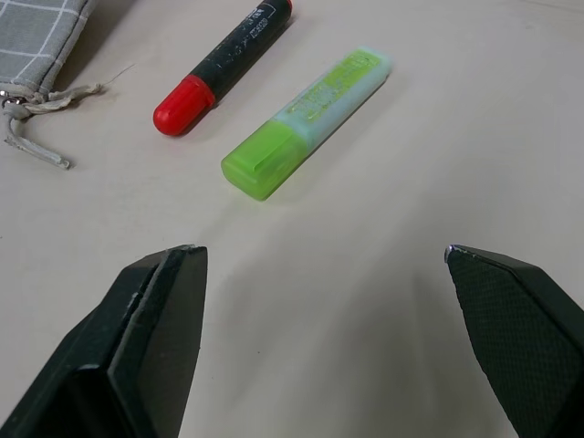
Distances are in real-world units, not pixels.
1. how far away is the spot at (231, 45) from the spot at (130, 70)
The estimated distance from the spot at (231, 45) to the spot at (130, 70) is 61 mm.
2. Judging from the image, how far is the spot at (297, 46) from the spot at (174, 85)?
The Euclidean distance from the spot at (297, 46) to the spot at (174, 85) measures 72 mm.
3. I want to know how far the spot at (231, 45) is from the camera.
Relative to the camera, the spot at (231, 45) sits at a depth of 191 mm.
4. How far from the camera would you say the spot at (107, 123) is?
Along the camera's viewing axis, the spot at (107, 123) is 182 mm out.
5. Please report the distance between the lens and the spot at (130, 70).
As far as I can tell, the spot at (130, 70) is 202 mm from the camera.
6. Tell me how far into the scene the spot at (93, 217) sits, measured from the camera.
The z-distance from the camera to the spot at (93, 217) is 156 mm.
